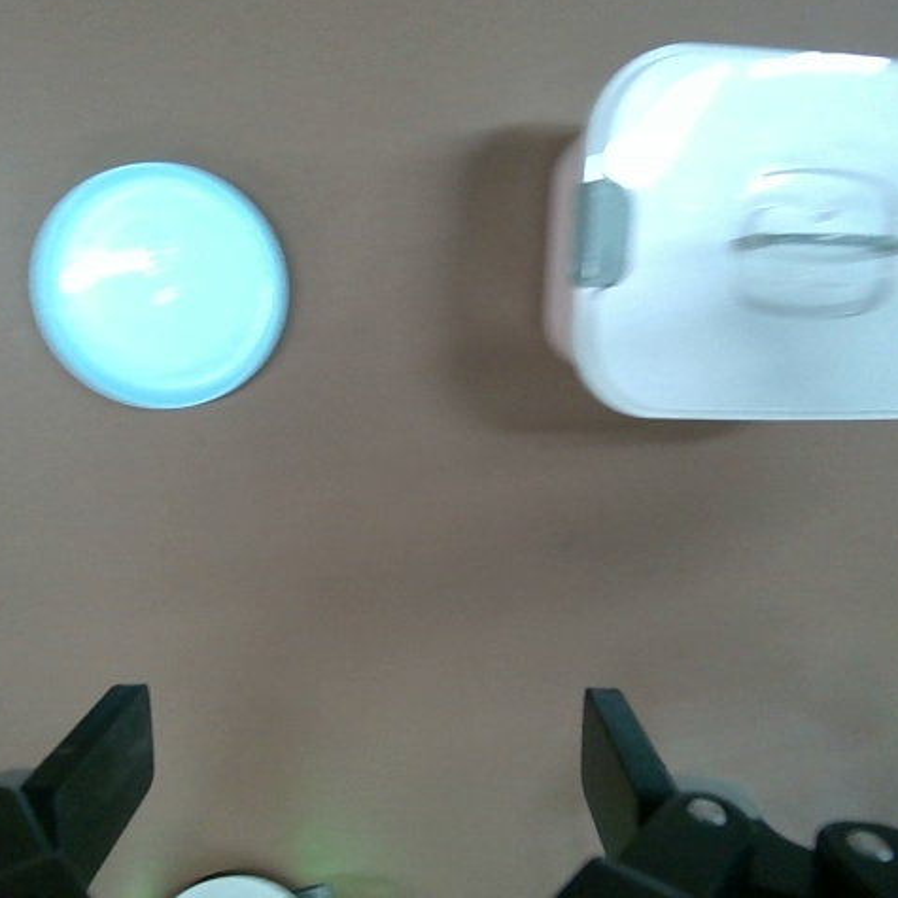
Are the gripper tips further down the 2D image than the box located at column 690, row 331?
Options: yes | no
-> yes
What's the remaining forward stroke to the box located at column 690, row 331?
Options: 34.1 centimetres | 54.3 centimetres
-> 34.1 centimetres
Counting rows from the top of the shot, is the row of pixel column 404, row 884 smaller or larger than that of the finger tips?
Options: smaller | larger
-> larger
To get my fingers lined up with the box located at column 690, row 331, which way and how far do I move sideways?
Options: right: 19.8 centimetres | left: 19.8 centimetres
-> right: 19.8 centimetres
